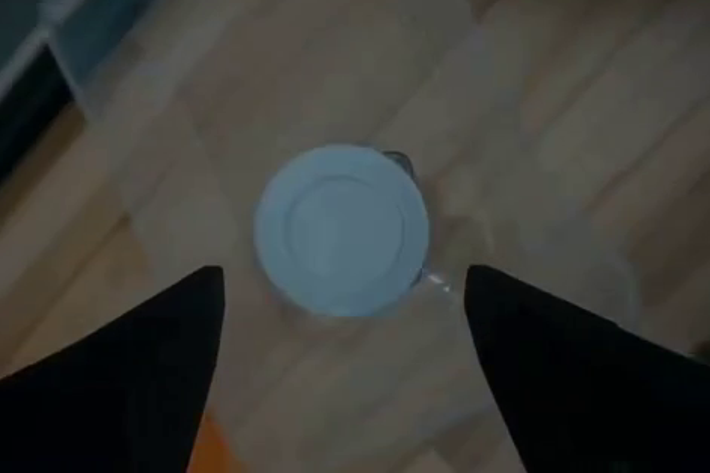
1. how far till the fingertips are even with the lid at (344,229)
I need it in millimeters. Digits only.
17
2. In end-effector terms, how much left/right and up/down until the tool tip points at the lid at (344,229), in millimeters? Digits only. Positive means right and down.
+0, -8
